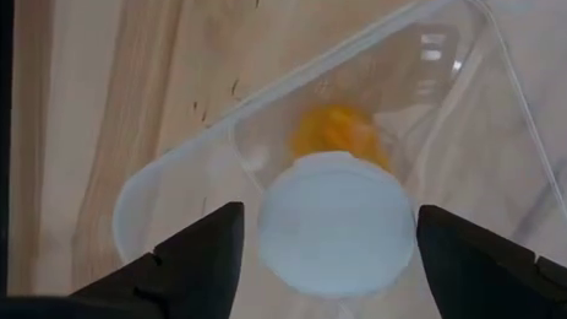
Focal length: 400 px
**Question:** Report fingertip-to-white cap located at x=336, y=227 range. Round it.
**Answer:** Looks like 0.01 metres.

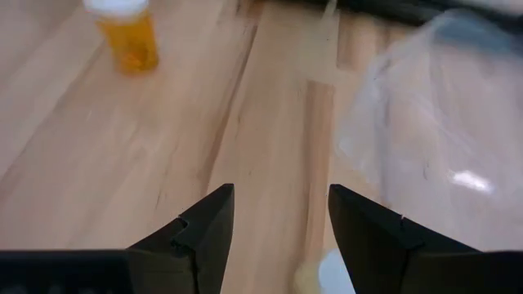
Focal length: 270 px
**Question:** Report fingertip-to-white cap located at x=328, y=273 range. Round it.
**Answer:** Looks like 0.11 metres.

